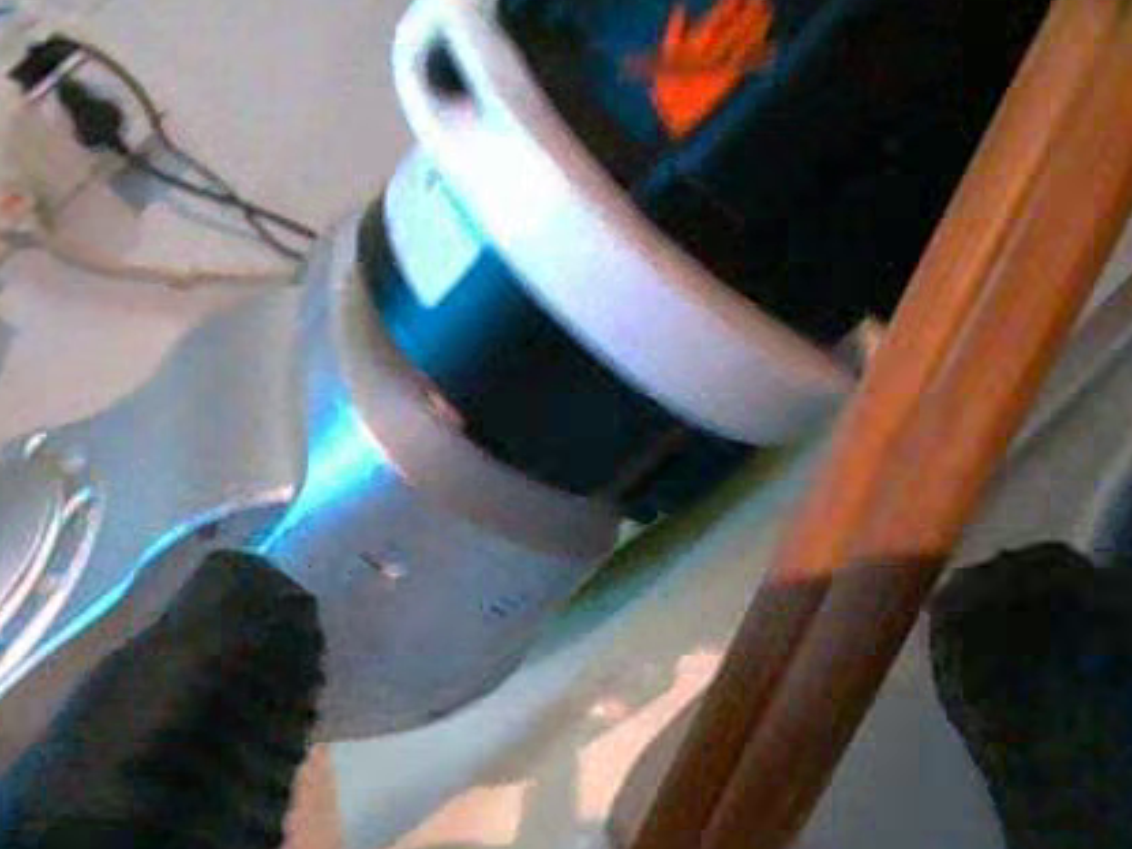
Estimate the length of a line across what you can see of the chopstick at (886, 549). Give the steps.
True span ≈ 1.1 cm
Edge pixels: (802, 505), (937, 576)
Span in the image = sqrt((937 - 802)^2 + (576 - 505)^2) = 153 px
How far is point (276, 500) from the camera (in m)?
0.124
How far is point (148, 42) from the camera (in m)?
0.700
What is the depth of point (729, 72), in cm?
8.7
